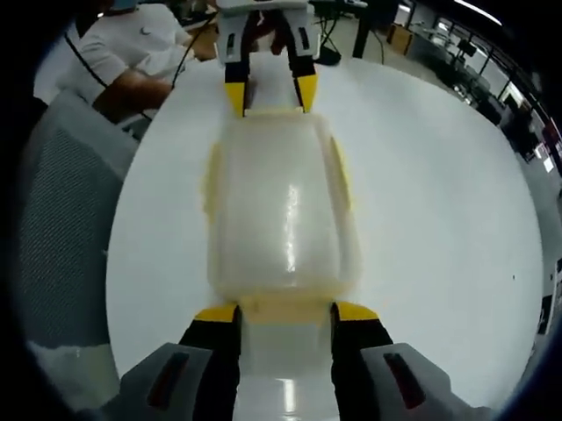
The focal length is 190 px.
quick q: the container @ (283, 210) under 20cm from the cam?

yes

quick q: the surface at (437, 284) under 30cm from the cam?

yes

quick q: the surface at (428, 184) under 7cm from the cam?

no

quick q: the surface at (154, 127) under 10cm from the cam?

no

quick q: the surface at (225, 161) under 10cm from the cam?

no

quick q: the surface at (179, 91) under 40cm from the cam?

yes

